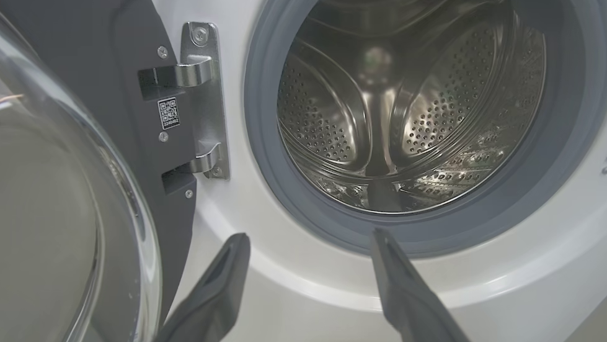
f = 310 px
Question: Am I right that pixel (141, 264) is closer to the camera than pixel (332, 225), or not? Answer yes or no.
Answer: yes

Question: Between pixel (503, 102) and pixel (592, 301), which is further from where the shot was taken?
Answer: pixel (503, 102)

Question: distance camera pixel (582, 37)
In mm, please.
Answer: 227 mm

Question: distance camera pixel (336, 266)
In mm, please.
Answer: 370 mm

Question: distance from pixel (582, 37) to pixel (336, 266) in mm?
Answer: 318 mm

